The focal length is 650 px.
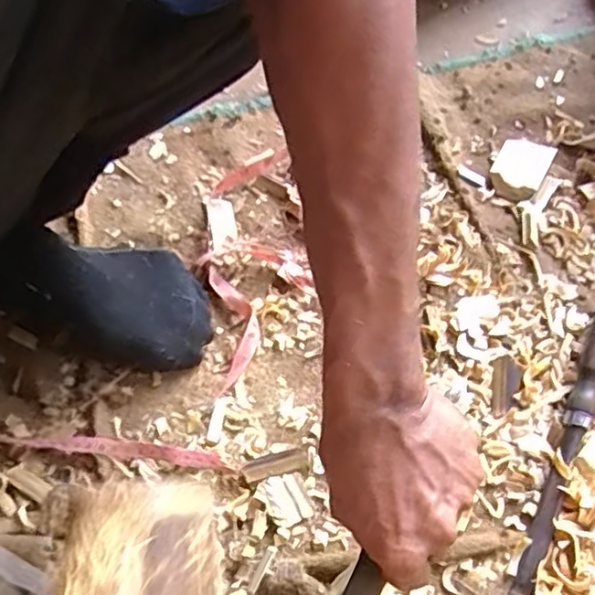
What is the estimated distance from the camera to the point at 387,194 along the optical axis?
322 mm

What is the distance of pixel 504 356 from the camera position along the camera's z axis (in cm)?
50.5

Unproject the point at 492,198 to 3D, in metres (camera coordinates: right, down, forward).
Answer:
(0.180, -0.090, 0.582)

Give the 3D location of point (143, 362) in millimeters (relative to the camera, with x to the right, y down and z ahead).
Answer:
(-121, 56, 557)

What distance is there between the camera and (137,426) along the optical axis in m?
0.546

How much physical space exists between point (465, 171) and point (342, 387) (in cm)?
32.8

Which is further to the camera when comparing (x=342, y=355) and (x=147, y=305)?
(x=147, y=305)

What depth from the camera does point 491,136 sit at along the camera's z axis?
2.023 feet

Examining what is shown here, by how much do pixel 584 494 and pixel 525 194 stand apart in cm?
27.8

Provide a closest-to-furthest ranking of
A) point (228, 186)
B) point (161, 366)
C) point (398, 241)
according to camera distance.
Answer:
point (398, 241), point (161, 366), point (228, 186)

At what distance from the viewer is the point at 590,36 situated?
2.120 feet

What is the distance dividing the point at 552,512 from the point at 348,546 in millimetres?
156

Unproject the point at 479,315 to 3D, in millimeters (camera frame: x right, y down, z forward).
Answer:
(155, 16, 533)

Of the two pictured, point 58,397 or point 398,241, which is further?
point 58,397

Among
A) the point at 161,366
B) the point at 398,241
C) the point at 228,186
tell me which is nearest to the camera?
the point at 398,241

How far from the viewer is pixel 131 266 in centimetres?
59.4

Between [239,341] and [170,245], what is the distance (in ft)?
0.378

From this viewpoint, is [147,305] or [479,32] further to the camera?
[479,32]

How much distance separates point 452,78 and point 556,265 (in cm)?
23.0

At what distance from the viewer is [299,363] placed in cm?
54.9

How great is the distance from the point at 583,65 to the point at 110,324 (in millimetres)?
507

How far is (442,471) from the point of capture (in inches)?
13.81

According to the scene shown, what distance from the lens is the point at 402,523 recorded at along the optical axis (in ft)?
1.112
